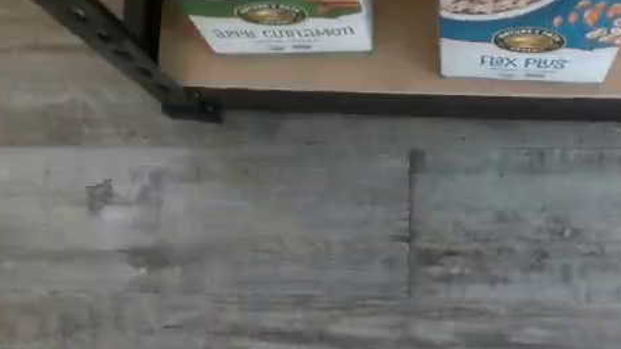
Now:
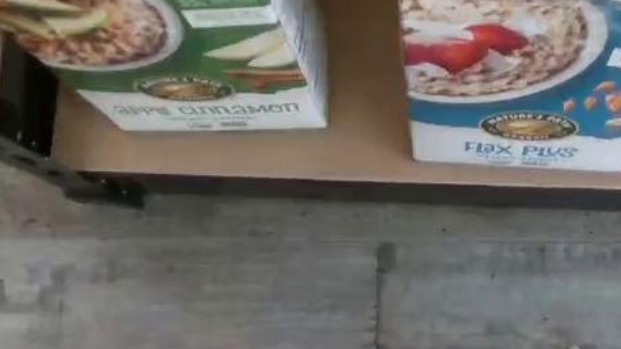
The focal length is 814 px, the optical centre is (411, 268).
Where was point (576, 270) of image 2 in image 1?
[569, 170]
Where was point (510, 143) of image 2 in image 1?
[515, 56]
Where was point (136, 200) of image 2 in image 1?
[217, 116]
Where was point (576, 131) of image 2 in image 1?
[565, 43]
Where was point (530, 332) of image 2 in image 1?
[532, 219]
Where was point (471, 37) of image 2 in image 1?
out of view
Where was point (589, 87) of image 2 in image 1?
[571, 5]
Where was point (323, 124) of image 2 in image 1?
[369, 47]
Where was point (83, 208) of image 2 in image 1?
[174, 123]
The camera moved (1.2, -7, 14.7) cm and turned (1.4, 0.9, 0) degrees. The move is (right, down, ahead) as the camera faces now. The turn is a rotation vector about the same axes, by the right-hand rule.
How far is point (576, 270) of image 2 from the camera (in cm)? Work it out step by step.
In image 1: (569, 170)
Lens distortion: small
Without the rotation = (569, 170) rotated by (-1.4, -0.9, 0) degrees = (555, 190)
Disparity in y = 190 - 270 = -80 px
Pixels from centre = 190 - 268 = -78 px
Depth = (focal length * move down - pixels from centre * move ahead) / disparity = (814 * (-7) - (-78) * 14.7) / (-80) = (-5698 - (-1146.6)) / (-80) = -4551.4 / (-80) = 56.9 cm
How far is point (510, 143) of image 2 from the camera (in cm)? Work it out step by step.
In image 1: (515, 56)
Lens distortion: small
Without the rotation = (515, 56) rotated by (-1.4, -0.9, 0) degrees = (501, 77)
Disparity in y = 77 - 143 = -66 px
Pixels from centre = 77 - 268 = -191 px
Depth = (focal length * move down - pixels from centre * move ahead) / disparity = (814 * (-7) - (-191) * 14.7) / (-66) = (-5698 - (-2807.7)) / (-66) = -2890.3 / (-66) = 43.8 cm
